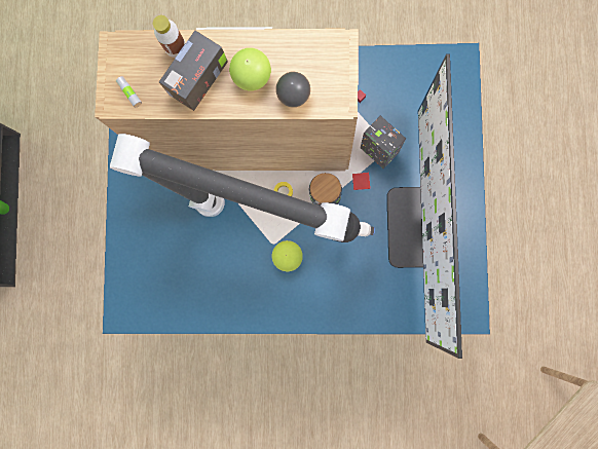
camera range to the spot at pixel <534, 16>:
2.6 m
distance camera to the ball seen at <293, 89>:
1.1 m
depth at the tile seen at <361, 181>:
1.6 m
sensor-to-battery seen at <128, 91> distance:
1.2 m
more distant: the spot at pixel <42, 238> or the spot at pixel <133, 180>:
the spot at pixel <42, 238>
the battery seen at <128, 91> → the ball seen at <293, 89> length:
0.3 m
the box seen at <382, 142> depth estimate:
1.5 m
